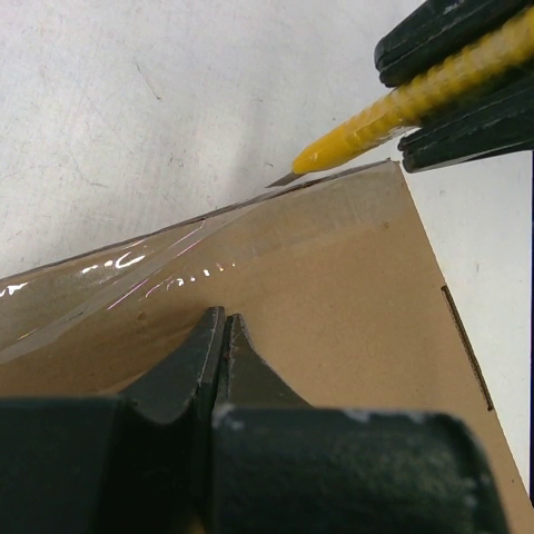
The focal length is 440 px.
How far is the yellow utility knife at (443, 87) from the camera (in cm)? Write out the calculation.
True size ≈ 1.1 cm
Opposite edges: (431, 66), (452, 102)
Size in the image = √((452 − 431)² + (102 − 66)²) = 42 px
Depth = focal length × true size / size in the image = 440 × 1.1 / 42 = 11.5 cm
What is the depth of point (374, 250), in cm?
20.1
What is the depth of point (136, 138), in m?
0.215
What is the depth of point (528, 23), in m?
0.092
